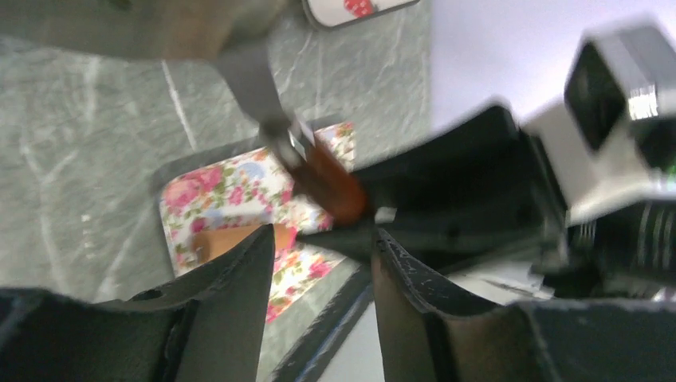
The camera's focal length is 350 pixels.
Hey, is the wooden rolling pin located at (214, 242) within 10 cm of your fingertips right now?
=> No.
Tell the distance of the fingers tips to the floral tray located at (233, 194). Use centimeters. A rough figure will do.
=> Close to 23 cm.
